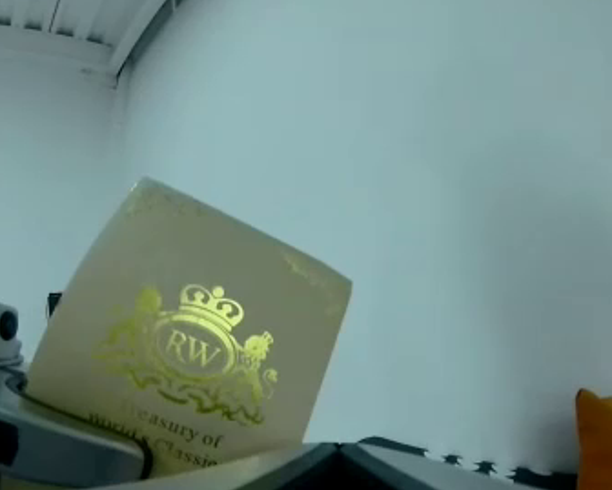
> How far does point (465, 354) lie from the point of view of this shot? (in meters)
~0.396 m
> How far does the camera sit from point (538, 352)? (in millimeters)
~320 mm
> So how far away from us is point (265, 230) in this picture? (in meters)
~0.747 m
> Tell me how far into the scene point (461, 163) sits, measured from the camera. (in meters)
~0.438 m
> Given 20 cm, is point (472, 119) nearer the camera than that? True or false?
false
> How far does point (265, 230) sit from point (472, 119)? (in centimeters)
~53.8 cm
